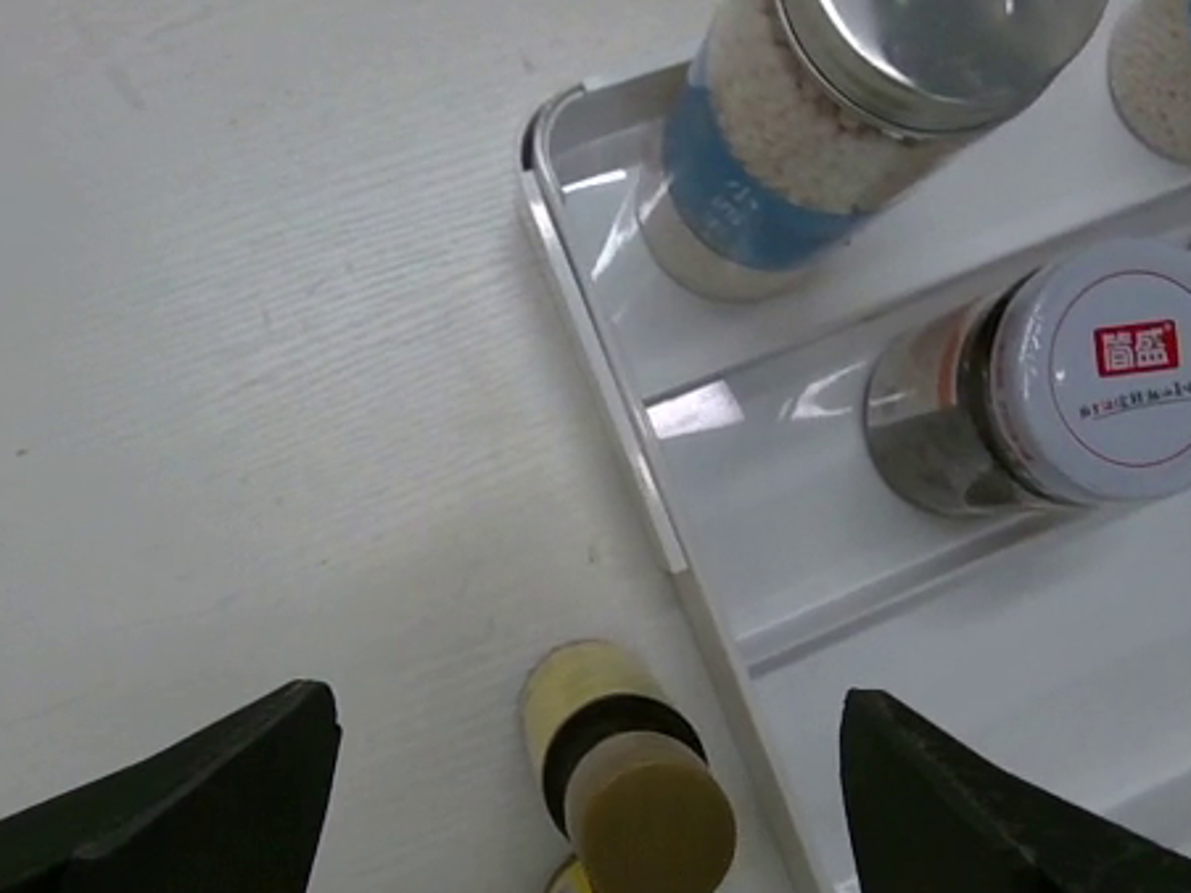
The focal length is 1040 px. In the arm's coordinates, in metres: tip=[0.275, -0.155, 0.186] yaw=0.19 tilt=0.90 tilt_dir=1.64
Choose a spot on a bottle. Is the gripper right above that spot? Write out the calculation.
Bottle: at (1094, 384)
Where the gripper would land: (525, 650)
Error right in the picture ≈ 0.123 m
Error up in the picture ≈ 0.065 m
Picture right, in the arm's axes = (cos(yaw), sin(yaw)) = (cos(0.19), sin(0.19)) = (0.982, 0.189)
Picture up, in the arm's axes = (-sin(yaw), cos(yaw)) = (-0.189, 0.982)
Move = error right × picture right + error up × picture up = 0.123 × (0.982, 0.189) + 0.065 × (-0.189, 0.982) = (0.109, 0.087) m
Target = tip + move = (0.275, -0.155) + (0.109, 0.087) = (0.384, -0.068) m
Distance to move = √(0.109² + 0.087²) = 0.139 m
Lined up (within 0.02 m)? 0.139 ≥ 0.02, so no
